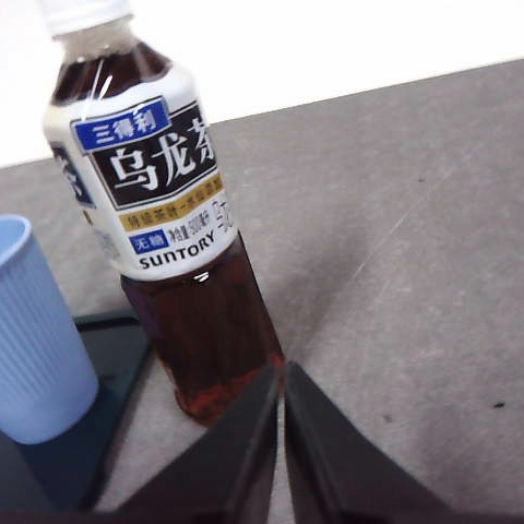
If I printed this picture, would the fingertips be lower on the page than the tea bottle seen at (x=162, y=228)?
Yes.
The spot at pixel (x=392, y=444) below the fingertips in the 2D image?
Yes.
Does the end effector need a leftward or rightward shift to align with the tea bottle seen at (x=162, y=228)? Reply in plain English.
From the hand's current position, the tea bottle seen at (x=162, y=228) is to the left.
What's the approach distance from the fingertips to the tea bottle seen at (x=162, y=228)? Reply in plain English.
For the fingertips to be even with the tea bottle seen at (x=162, y=228), the arm must advance 0.080 meters.
